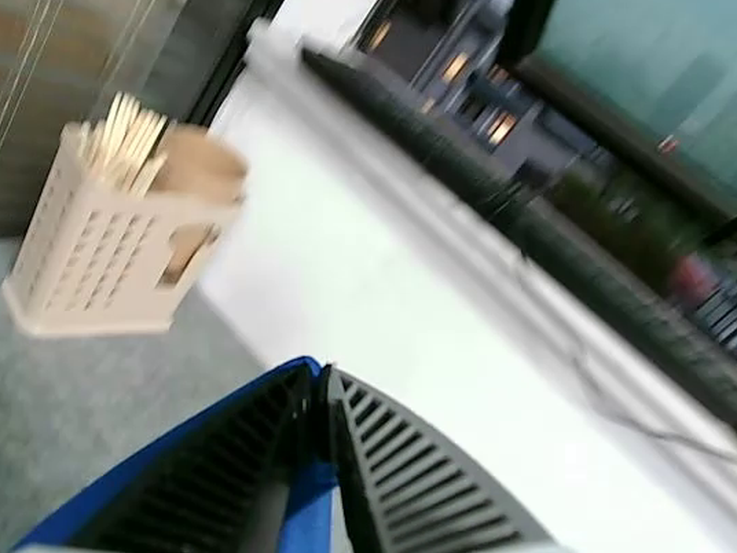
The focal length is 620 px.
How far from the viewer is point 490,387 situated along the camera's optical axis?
0.521 meters

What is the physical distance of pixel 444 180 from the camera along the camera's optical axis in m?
0.545

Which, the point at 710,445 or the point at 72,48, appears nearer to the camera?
the point at 710,445

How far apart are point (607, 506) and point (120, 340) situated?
418 millimetres

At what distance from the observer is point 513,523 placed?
84 millimetres

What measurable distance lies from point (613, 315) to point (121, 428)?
38.4 centimetres

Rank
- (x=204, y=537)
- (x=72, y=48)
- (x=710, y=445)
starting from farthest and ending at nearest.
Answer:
1. (x=72, y=48)
2. (x=710, y=445)
3. (x=204, y=537)

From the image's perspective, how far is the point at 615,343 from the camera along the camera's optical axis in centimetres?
47.5

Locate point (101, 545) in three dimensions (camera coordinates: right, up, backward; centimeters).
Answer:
(-3.4, -3.4, -7.7)

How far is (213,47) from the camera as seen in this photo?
0.599 m

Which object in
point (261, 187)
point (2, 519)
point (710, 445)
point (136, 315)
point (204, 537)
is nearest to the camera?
point (204, 537)

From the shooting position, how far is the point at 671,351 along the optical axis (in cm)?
46.4

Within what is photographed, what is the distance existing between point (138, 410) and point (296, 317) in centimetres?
17.9

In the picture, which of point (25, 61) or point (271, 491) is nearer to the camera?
point (271, 491)

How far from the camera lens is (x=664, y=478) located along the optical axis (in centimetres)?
46.4

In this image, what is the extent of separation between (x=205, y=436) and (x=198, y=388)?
17.95 inches

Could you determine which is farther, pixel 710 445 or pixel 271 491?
pixel 710 445

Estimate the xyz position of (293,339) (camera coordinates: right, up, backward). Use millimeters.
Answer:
(-74, -62, -610)

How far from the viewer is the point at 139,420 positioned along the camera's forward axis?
474 mm

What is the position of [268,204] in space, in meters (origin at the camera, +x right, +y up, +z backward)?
(-0.099, 0.071, -0.611)

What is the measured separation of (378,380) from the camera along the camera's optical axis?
57.0cm

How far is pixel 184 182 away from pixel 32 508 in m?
0.262
